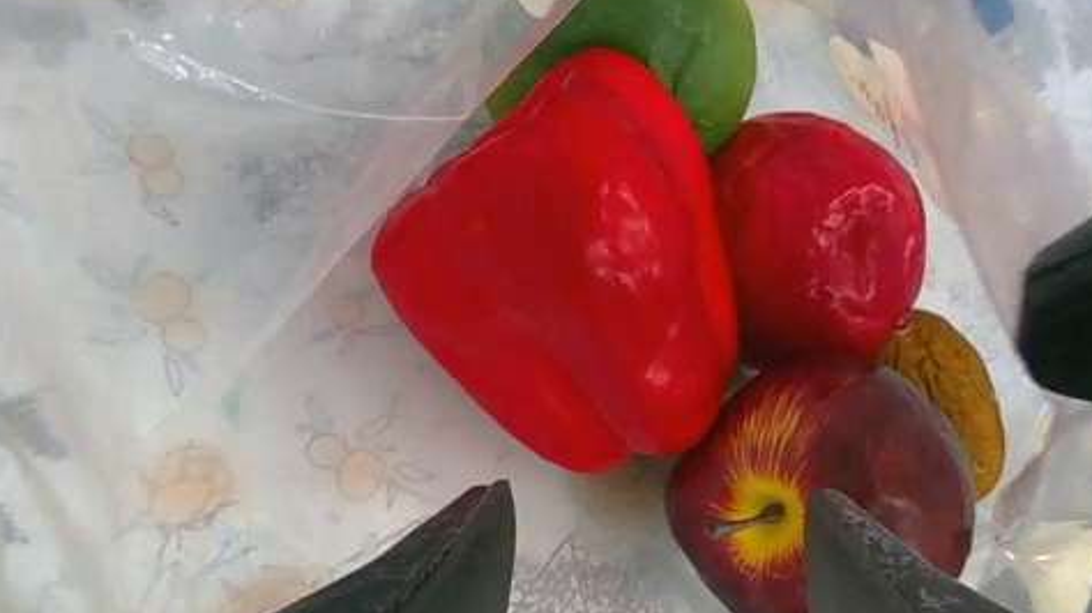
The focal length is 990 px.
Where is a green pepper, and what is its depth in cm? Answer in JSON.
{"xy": [666, 10], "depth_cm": 23.6}
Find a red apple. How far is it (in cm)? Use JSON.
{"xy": [830, 425], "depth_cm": 23.0}
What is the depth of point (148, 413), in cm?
22.0
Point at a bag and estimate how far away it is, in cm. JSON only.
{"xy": [143, 111], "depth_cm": 23.5}
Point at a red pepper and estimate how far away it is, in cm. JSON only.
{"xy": [551, 268], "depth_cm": 20.6}
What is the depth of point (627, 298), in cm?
20.6
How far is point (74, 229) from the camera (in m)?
0.220
